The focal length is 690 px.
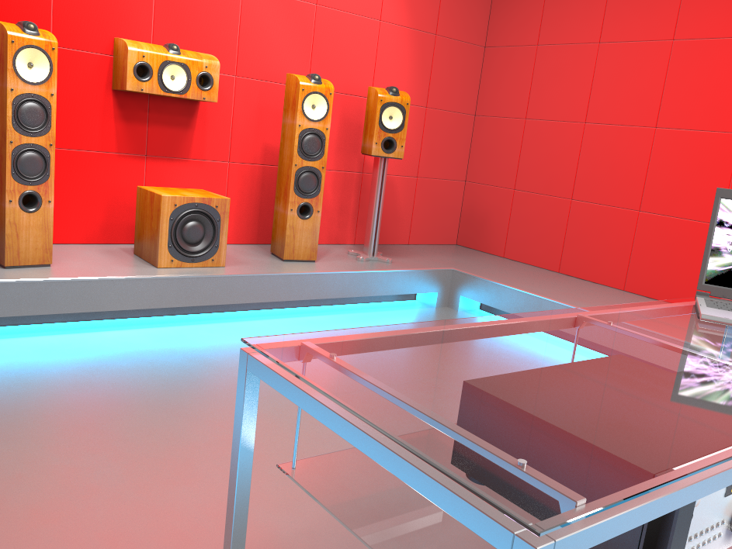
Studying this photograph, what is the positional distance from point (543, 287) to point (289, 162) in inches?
65.1

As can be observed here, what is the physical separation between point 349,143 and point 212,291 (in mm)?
1696

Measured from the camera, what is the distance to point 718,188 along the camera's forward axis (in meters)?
1.71

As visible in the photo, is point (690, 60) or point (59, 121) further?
point (690, 60)

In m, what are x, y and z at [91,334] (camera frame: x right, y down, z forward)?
(-1.21, 0.27, 3.05)

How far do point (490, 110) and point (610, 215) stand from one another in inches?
51.1

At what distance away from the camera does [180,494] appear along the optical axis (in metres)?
1.85

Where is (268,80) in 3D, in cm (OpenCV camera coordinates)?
(-59, -117, 416)

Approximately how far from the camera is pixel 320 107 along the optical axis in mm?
3817

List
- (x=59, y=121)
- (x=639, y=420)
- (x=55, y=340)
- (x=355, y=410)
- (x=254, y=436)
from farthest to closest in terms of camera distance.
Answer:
(x=59, y=121) → (x=55, y=340) → (x=254, y=436) → (x=639, y=420) → (x=355, y=410)

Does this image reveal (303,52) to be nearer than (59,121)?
No

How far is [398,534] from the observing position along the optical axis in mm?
922

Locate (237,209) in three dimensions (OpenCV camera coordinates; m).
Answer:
(-0.79, -0.40, 4.23)

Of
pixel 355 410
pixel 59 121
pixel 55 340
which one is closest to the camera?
pixel 355 410

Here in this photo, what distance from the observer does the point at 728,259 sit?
169 centimetres

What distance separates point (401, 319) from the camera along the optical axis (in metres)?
3.95

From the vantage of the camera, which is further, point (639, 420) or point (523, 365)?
point (523, 365)

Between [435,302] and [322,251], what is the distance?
790 millimetres

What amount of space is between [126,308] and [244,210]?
1292mm

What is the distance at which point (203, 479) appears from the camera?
194 centimetres

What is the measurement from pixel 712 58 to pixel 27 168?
3554 millimetres

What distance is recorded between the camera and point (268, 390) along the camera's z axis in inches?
104

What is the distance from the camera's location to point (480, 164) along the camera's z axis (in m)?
5.21
